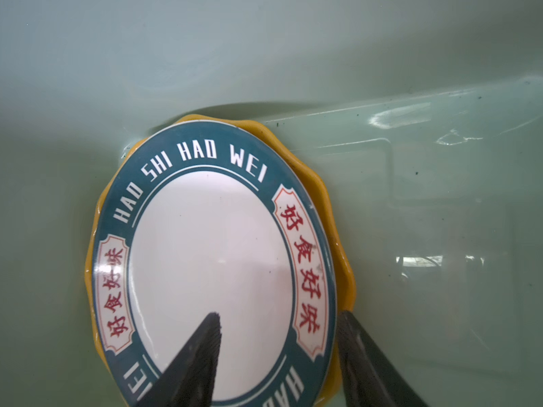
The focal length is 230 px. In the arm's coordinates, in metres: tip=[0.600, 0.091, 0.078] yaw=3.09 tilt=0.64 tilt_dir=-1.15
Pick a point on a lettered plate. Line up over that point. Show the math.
Lettered plate: at (209, 254)
Going straight down, the gripper lands at: (293, 298)
Gap right in the image ≈ -0.057 m
Gap up in the image ≈ 0.019 m
Image right, in the arm's axes = (cos(yaw), sin(yaw)) = (cos(3.09), sin(3.09)) = (-0.999, 0.052)
Image up, in the arm's axes = (-sin(yaw), cos(yaw)) = (-0.052, -0.999)
Move = gap right · image right + gap up · image up = -0.057 · (-0.999, 0.052) + 0.019 · (-0.052, -0.999) = (0.056, -0.022) m
Target = tip + move = (0.600, 0.091) + (0.056, -0.022) = (0.656, 0.069) m
Distance to move = √(0.056² + (-0.022)²) = 0.060 m
Lined up before the move (within 0.02 m)? 0.060 ≥ 0.02, so no
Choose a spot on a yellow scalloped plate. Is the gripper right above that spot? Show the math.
Yellow scalloped plate: at (347, 282)
Going straight down, the gripper lands at: (293, 298)
Gap right in the image ≈ 0.028 m
Gap up in the image ≈ 0.010 m
Image right, in the arm's axes = (cos(yaw), sin(yaw)) = (cos(3.09), sin(3.09)) = (-0.999, 0.052)
Image up, in the arm's axes = (-sin(yaw), cos(yaw)) = (-0.052, -0.999)
Move = gap right · image right + gap up · image up = 0.028 · (-0.999, 0.052) + 0.010 · (-0.052, -0.999) = (-0.028, -0.009) m
Target = tip + move = (0.600, 0.091) + (-0.028, -0.009) = (0.572, 0.082) m
Distance to move = √((-0.028)² + (-0.009)²) = 0.029 m
Lined up (within 0.02 m)? 0.029 ≥ 0.02, so no
